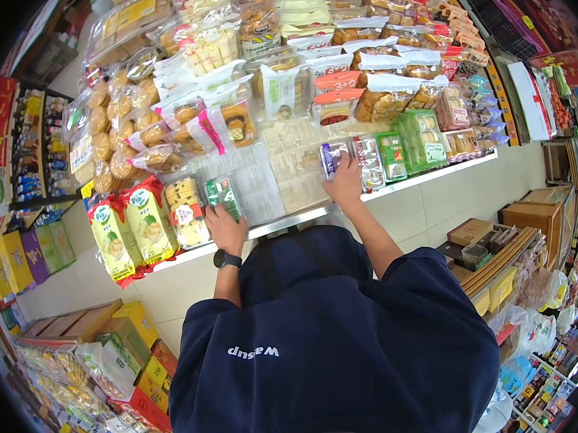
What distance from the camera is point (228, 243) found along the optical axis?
1.651ft

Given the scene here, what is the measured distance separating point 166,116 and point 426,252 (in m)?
0.664

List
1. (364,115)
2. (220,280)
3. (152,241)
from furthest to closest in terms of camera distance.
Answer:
(364,115) > (152,241) > (220,280)

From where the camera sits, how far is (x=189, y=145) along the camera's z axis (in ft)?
1.823

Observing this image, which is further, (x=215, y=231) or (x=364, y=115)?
(x=364, y=115)

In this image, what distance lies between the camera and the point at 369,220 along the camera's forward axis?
18.75 inches

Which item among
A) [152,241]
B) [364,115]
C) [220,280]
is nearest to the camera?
[220,280]

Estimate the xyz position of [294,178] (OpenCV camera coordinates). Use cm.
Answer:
(1.7, -11.7, 67.3)

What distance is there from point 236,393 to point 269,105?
0.633m

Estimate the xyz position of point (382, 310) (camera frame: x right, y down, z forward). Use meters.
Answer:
(0.122, 0.123, 0.252)

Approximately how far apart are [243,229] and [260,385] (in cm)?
39.9

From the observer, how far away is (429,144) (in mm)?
534

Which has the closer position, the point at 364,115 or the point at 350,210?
the point at 350,210

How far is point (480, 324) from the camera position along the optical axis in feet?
0.542

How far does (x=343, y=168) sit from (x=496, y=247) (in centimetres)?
167.5

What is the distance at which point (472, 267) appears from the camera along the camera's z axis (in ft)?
3.777

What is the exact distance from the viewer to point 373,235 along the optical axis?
45.9cm

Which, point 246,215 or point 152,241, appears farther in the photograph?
point 246,215

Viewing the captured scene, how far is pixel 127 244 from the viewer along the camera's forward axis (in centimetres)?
46.9

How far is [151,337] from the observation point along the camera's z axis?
1.281 metres

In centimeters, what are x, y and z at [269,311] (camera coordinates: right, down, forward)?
(-3.0, 14.2, 30.9)

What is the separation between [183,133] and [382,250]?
0.558m

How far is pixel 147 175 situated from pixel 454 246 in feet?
6.707
